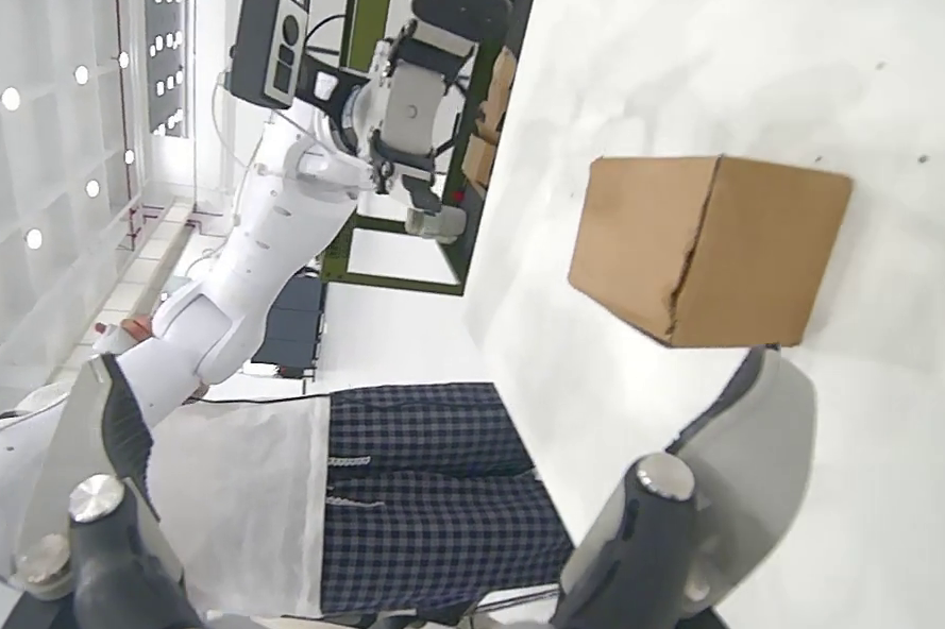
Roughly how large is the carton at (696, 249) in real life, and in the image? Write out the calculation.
Real span ≈ 12.5 cm
Opposite edges: (577, 230), (825, 271)
Span in pixels = √((825 − 577)² + (271 − 230)²) = 251 px
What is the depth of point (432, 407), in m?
0.849
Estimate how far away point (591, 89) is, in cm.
43.1
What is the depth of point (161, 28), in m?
6.225
